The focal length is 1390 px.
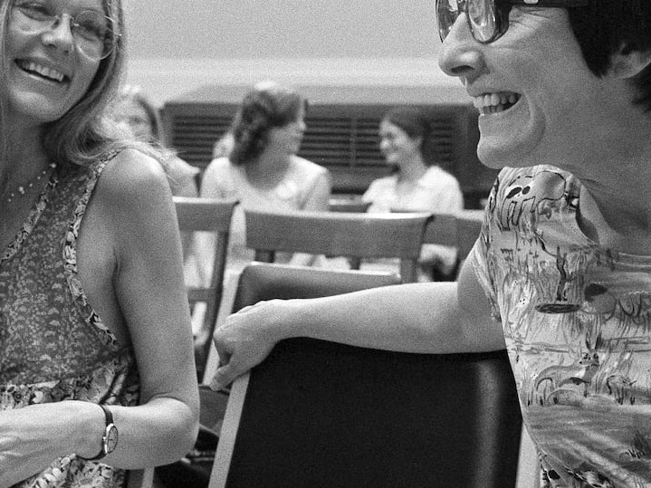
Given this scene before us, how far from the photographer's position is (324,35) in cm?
974

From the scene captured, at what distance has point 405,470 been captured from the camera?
1.61 metres

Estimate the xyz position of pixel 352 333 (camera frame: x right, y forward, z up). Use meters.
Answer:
(0.03, 1.49, -0.10)

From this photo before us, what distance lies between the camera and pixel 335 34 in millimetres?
9714

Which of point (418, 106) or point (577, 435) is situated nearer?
point (577, 435)

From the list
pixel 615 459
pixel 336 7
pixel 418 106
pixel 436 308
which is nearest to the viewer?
pixel 615 459

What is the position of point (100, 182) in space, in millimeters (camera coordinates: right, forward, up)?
(-265, 1624, 73)

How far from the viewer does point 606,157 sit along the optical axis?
113 cm

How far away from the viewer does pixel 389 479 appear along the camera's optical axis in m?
1.61

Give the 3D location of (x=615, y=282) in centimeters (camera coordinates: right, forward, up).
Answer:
(23, 113, -3)

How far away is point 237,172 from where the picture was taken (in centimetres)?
564

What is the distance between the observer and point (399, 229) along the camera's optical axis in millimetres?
3464

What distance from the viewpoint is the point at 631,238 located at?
1149mm

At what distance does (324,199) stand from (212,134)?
322 centimetres

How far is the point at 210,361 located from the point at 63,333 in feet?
1.75

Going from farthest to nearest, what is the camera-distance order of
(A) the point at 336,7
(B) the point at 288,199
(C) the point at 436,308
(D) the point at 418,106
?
(A) the point at 336,7 → (D) the point at 418,106 → (B) the point at 288,199 → (C) the point at 436,308

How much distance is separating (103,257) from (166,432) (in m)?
0.21

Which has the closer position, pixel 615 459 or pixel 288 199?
pixel 615 459

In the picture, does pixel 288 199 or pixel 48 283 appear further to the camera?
pixel 288 199

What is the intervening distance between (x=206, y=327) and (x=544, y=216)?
97.2 inches

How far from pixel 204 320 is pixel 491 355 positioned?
2.41 metres

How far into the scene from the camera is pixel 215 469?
169 cm

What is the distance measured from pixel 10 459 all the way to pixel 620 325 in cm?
63
